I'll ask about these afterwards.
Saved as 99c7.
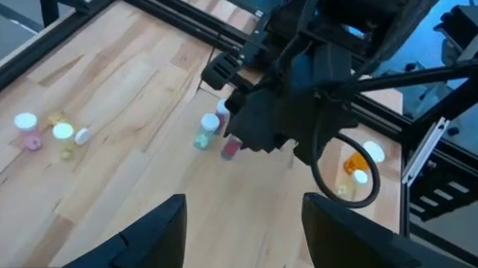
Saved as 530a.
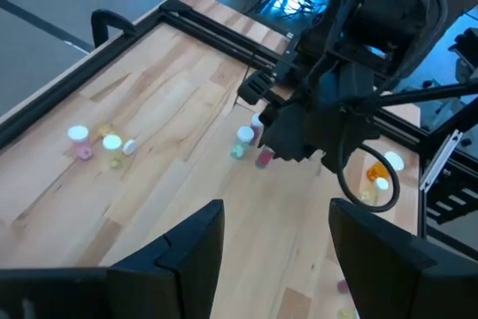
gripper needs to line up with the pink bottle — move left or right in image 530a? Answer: Left.
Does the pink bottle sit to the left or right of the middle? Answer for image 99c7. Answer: Left.
